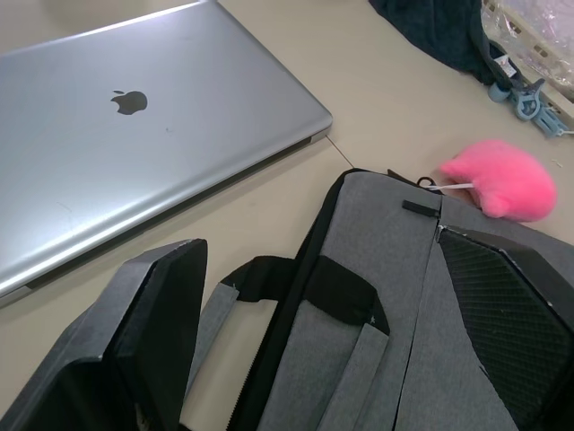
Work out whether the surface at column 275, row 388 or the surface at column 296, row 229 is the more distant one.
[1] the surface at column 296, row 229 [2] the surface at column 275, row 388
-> 1
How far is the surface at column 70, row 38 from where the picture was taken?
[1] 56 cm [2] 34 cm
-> 2
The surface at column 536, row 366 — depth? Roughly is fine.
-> 6 cm
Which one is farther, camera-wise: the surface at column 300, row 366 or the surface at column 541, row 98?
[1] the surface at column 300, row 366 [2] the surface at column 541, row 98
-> 2
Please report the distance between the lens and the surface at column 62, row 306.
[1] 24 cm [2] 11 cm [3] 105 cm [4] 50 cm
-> 1
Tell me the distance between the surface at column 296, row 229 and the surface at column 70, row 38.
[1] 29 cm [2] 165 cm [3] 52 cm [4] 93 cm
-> 1
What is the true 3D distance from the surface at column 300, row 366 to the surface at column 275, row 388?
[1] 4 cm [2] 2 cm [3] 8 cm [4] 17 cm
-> 2
